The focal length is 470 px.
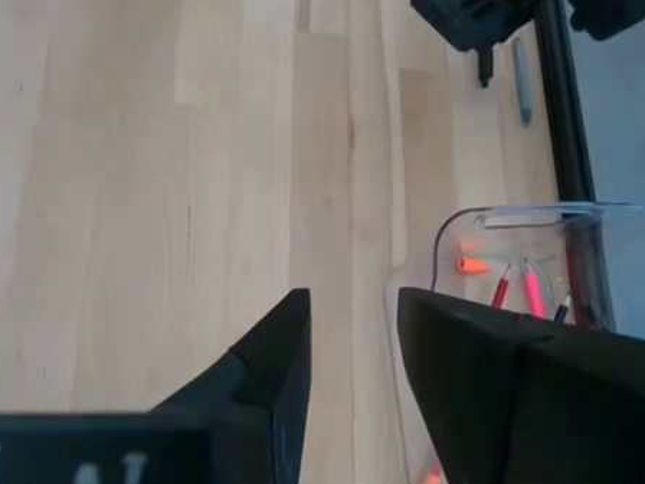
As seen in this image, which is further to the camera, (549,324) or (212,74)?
(212,74)

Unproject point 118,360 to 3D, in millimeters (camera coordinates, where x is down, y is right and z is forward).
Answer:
(79, -135, 312)

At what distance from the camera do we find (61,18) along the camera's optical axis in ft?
1.166

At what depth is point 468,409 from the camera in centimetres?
7.3

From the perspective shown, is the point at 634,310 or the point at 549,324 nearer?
the point at 549,324

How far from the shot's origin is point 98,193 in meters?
0.332

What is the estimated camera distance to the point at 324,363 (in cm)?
34.2

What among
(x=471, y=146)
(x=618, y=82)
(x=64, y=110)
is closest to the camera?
(x=64, y=110)

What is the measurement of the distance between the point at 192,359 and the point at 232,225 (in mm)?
99

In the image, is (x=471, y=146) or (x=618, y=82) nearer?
(x=471, y=146)

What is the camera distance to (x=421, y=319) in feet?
0.305

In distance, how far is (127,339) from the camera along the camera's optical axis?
31.6 centimetres

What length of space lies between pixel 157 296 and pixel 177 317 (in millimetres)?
21

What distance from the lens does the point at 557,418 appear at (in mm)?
53

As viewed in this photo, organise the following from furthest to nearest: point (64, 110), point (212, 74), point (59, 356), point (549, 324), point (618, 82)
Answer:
point (618, 82), point (212, 74), point (64, 110), point (59, 356), point (549, 324)

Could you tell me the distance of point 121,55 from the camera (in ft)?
1.179

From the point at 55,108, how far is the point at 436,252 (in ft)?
1.005

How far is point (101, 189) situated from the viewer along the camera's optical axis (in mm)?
334

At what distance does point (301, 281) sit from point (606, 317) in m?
0.253

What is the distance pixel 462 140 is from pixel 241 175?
0.196 metres

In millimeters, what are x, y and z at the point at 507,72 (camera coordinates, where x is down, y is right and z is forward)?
(-160, 174, 443)

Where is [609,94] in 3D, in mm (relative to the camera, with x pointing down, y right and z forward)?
(-496, 965, 1578)

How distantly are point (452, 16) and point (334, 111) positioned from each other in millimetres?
127
